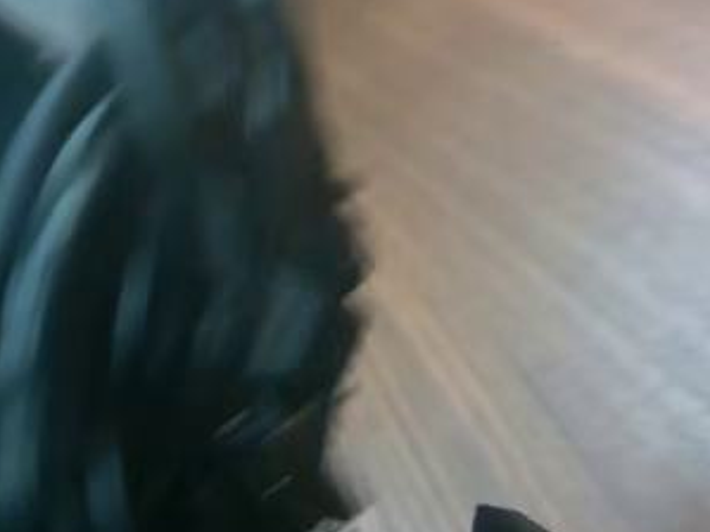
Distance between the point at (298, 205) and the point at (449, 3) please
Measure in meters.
~0.428m

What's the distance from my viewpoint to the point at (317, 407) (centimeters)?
About 12.3cm from the camera.

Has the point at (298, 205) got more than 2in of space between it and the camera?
Yes

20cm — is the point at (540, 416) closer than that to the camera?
No

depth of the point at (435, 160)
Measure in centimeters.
Somewhere near 43.1cm.

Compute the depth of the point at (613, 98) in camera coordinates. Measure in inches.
Roughly 15.0in.

